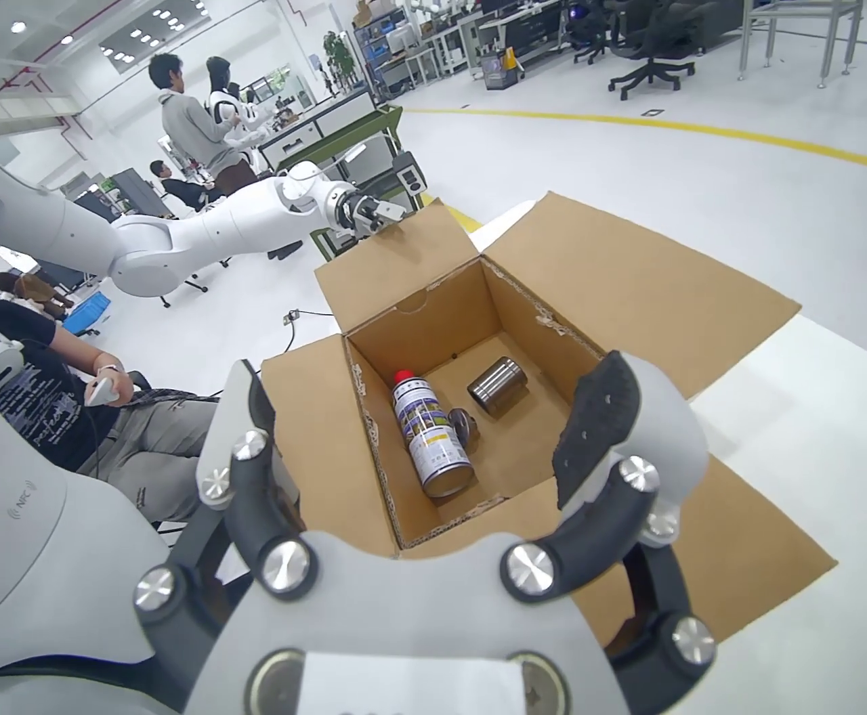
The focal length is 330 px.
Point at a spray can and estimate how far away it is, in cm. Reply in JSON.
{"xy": [443, 468], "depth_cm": 36.2}
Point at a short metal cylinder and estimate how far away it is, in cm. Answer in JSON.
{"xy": [501, 383], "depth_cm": 42.7}
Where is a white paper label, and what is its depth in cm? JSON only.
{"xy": [339, 684], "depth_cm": 4.4}
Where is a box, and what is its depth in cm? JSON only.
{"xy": [576, 284], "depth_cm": 33.5}
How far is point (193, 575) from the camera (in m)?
0.07
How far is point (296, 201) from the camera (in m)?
0.54
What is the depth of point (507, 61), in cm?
376.3
